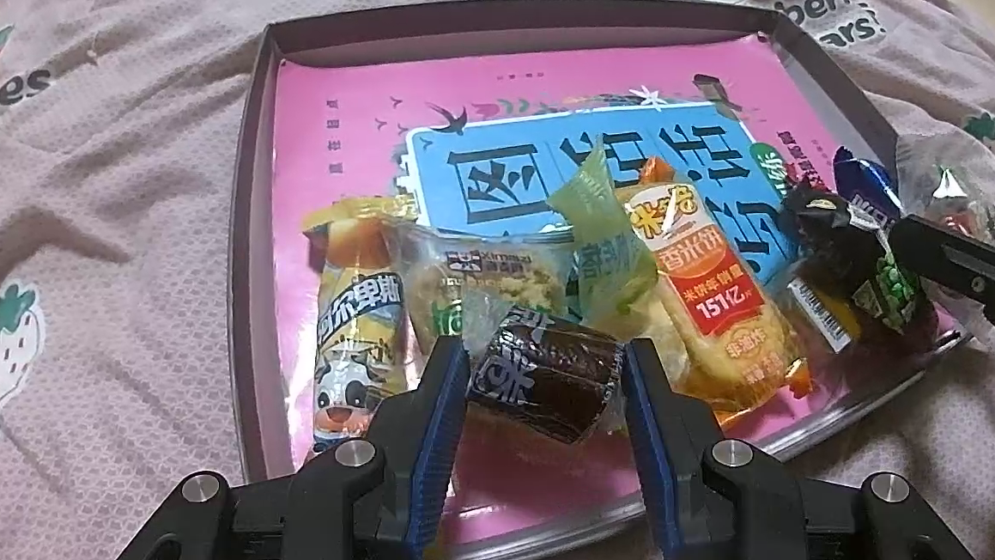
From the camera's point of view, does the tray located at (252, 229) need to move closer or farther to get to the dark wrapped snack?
closer

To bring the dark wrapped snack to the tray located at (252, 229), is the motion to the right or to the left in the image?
left

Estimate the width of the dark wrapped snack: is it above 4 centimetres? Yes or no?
no

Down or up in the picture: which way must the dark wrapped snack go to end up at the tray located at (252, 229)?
up

